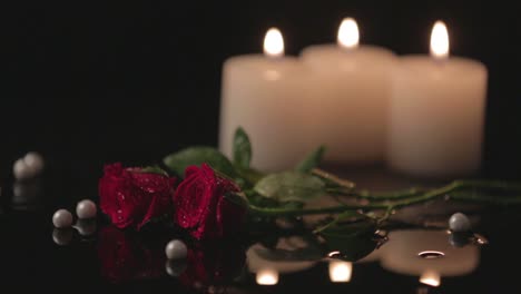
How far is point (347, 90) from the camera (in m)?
1.41
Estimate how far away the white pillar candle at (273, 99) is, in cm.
136.7
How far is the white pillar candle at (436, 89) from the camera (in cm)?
136.3
